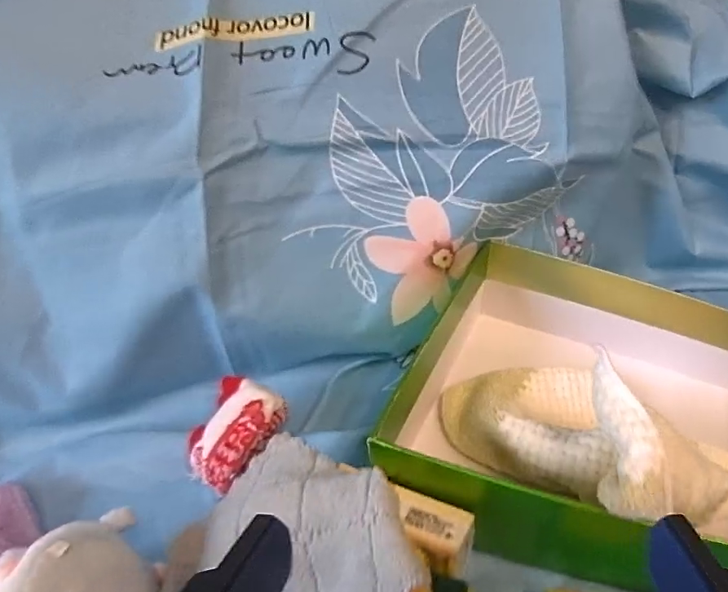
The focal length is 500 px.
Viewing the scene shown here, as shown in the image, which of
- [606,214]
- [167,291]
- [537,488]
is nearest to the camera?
[537,488]

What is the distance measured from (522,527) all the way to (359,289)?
0.184m

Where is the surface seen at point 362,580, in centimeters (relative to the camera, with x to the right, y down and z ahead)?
(-0.4, 10.3, 16.4)

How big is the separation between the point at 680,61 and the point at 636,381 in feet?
1.008

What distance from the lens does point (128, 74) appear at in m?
0.272

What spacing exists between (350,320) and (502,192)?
0.133 metres

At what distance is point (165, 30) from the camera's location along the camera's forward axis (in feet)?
0.901

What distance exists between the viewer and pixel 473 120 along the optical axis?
316 millimetres

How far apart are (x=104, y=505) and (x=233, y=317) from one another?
0.159 m

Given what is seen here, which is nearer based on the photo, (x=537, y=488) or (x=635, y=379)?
(x=537, y=488)

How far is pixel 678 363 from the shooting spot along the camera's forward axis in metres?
0.330

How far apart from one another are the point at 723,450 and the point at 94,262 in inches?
17.52

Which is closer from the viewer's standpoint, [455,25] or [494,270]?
[455,25]

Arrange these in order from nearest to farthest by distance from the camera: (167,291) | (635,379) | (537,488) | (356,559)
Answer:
(356,559) → (537,488) → (167,291) → (635,379)

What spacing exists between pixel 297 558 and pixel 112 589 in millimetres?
91

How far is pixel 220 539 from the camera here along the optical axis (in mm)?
204

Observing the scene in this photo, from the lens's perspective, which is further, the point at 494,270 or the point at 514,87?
the point at 494,270

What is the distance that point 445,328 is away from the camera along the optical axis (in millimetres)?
303

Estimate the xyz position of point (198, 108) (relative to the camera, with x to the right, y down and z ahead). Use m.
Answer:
(-0.104, -0.116, 0.282)

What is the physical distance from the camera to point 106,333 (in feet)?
1.015

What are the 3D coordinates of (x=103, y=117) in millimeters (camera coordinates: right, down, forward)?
(-167, -115, 272)

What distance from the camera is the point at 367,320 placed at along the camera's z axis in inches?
13.33

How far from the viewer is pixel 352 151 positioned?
312 mm
